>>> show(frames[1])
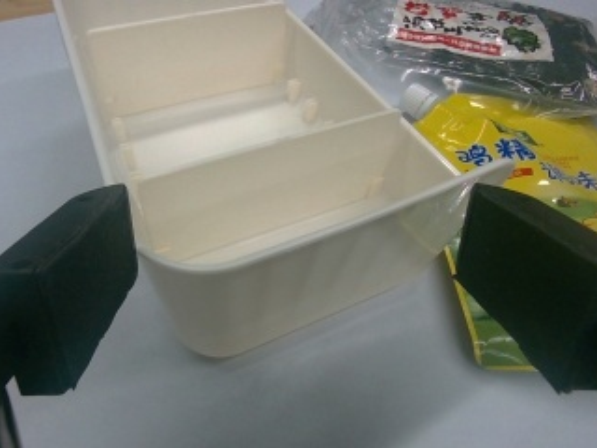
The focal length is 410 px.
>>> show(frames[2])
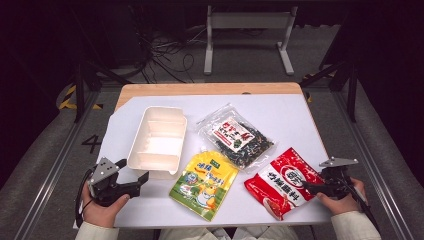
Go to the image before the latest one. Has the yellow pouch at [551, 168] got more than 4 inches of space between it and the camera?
yes
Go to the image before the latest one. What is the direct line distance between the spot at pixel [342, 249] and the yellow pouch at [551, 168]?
about 7.4 inches
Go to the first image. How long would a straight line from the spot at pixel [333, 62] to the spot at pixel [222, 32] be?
about 2.9 inches
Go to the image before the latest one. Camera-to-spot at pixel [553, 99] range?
about 11.6 inches
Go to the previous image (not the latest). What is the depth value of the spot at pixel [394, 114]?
about 7.8 inches
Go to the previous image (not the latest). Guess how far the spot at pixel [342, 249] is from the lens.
about 4.9 inches
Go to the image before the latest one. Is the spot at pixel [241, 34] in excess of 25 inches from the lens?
no
